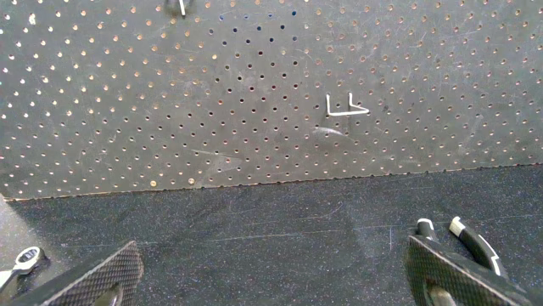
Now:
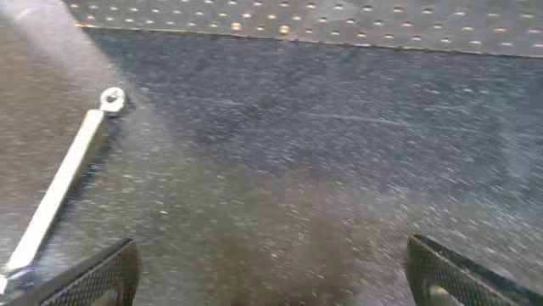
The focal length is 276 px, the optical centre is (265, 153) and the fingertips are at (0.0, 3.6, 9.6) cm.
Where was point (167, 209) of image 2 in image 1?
out of view
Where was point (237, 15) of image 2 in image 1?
[154, 175]
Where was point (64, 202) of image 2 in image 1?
out of view
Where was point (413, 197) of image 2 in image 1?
[300, 290]
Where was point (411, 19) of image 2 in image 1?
[279, 163]
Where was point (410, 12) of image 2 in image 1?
[276, 159]
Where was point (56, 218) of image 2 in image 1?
out of view
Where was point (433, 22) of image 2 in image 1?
[293, 163]
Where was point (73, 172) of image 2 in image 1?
out of view
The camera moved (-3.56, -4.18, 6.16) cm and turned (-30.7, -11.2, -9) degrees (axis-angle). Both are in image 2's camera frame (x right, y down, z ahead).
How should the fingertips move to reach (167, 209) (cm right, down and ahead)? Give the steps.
In image 1: out of view, so can't triangulate
Depth by eye ≈ 20.9 cm
Right of the camera = (x - centre x) * depth / focal length = (167 - 265) * 20.9 / 276 = -7.4 cm
Down from the camera = (y - centre y) * depth / focal length = (209 - 153) * 20.9 / 276 = 4.2 cm
From the fingertips = (right, down, depth) - fingertips = (-7.4, 4.2, 20.9) - (0.0, 3.6, 9.6) = (-7.4, 0.6, 11.3) cm
Is that point where the fingertips would close? no
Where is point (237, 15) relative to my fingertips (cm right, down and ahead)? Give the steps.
In image 1: (154, 175)
Lens distortion: small
With the camera's turn undone = (154, 175) rotated by (30.7, 11.2, 9) degrees = (214, 6)
Parallax in x = 214 - 237 = -23 px
Pixels from centre = 214 - 265 = -51 px
Depth = (focal length * move right - pixels from centre * move ahead) / parallax = (276 * (-3.56) - (-51) * 6.16) / (-23) = (-982.56 - (-314.16)) / (-23) = -668.4 / (-23) = 29.1 cm
Right of the camera = (x - centre x) * depth / focal length = (237 - 265) * 29.1 / 276 = -3.0 cm
Down from the camera = (y - centre y) * depth / focal length = (15 - 153) * 29.1 / 276 = -14.6 cm
From the fingertips = (right, down, depth) - fingertips = (-3.0, -14.6, 29.1) - (0.0, 3.6, 9.6) = (-3.0, -18.2, 19.5) cm
Is that point where the fingertips would close? no
